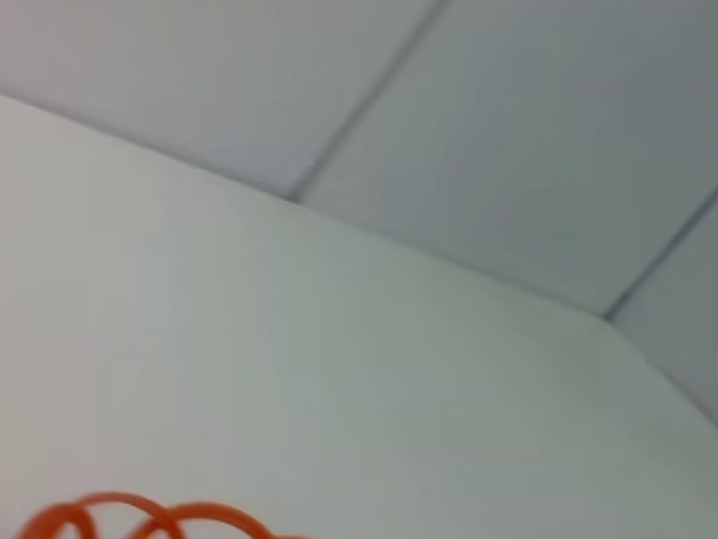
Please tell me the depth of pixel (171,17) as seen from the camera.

0.538 m.

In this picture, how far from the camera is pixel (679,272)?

0.917 m.

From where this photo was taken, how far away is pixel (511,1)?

0.647 m.

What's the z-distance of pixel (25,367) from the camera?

0.359 m.

